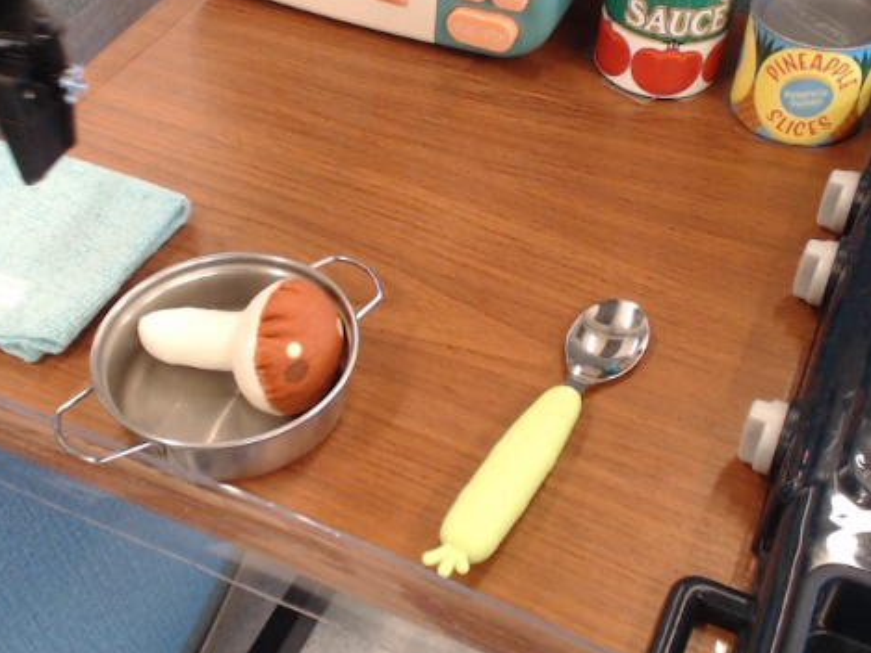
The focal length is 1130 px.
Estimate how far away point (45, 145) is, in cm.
41.4
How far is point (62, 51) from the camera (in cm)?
39.4
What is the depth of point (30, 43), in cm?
37.0
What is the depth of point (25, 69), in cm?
37.9
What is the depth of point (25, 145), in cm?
39.8
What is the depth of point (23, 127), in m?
0.390
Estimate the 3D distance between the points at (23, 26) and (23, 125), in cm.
3.5
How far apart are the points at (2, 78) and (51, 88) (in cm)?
1.5
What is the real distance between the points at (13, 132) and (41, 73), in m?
0.025
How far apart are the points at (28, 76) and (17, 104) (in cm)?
1.0
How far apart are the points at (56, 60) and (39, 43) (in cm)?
1.1
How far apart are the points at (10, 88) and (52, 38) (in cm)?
2.4
